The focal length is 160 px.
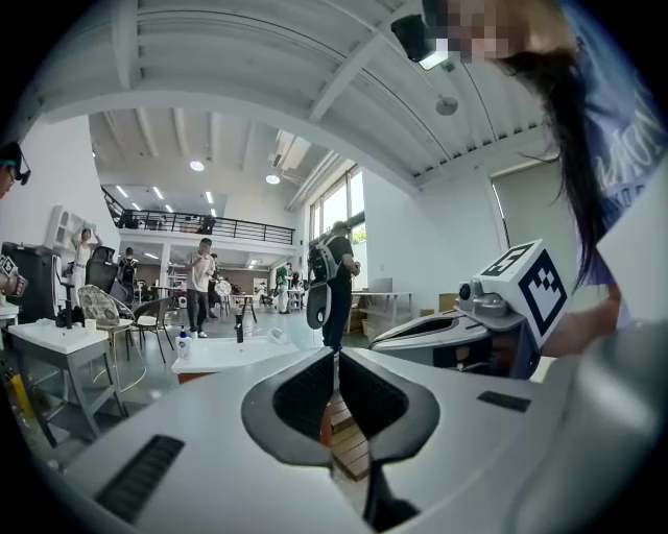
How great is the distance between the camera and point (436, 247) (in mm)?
2035

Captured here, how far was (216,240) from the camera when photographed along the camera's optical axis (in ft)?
16.205

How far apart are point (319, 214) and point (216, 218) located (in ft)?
13.151

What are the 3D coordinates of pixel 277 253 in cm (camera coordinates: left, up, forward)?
(242.9, 62.9, 615.2)

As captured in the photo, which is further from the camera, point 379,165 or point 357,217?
point 357,217

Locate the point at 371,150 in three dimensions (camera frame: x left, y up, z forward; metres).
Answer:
(-0.413, 1.450, 1.637)

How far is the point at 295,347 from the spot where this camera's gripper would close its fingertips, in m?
0.873

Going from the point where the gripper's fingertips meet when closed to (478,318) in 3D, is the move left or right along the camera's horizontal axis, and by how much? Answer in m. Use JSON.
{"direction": "right", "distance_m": 0.121}

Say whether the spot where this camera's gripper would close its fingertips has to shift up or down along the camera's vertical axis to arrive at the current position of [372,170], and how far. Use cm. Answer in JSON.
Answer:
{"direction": "up", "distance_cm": 136.4}

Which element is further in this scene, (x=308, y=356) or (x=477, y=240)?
(x=477, y=240)

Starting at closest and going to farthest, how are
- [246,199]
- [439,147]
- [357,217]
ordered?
[439,147], [357,217], [246,199]

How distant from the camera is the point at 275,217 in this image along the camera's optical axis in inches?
239.89

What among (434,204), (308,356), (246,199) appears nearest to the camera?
(308,356)

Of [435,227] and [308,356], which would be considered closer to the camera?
[308,356]

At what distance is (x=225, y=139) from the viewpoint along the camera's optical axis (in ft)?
11.318

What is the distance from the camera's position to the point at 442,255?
197.2 cm

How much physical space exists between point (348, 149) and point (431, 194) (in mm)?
1437

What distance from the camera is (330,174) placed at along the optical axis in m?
4.511

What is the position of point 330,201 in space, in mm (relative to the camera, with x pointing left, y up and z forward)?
(231, 2328, 5167)

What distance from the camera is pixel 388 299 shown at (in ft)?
7.404

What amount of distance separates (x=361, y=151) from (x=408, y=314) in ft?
7.075

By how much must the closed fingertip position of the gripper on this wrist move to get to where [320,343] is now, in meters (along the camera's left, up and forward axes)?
(0.259, -1.105, 2.211)

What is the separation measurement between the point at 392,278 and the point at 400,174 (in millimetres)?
1656

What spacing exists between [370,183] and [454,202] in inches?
73.93

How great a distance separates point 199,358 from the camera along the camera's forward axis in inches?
21.36

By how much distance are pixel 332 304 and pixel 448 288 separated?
1.586 m

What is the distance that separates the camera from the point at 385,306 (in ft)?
7.601
